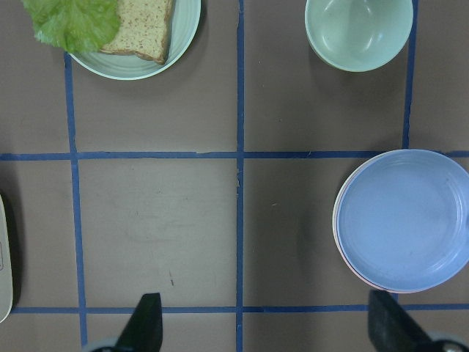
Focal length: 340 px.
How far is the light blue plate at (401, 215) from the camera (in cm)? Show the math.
Actual size ≈ 20.1 cm
Edge pixels: (400, 150), (400, 292)
Apparent size = 292 - 150 = 142 px
Distance from the camera = focal length × actual size / apparent size = 340 × 20.1 / 142 = 48.1 cm
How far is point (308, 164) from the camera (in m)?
0.500
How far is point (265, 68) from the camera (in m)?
0.482
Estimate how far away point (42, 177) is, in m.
0.495
